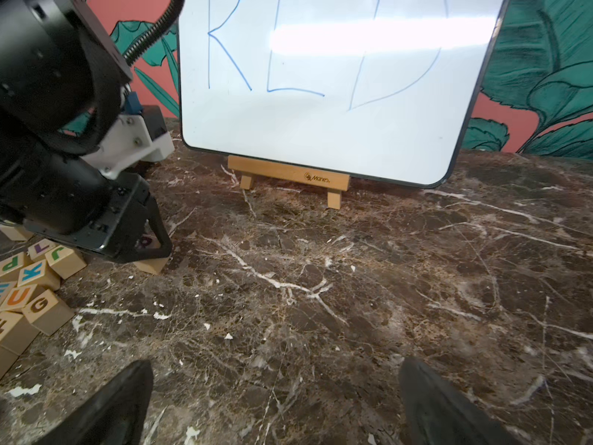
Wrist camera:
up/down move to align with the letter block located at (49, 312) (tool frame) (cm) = 11 down
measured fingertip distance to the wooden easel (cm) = 29
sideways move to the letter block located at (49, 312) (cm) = 25 to the left
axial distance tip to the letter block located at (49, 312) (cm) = 14
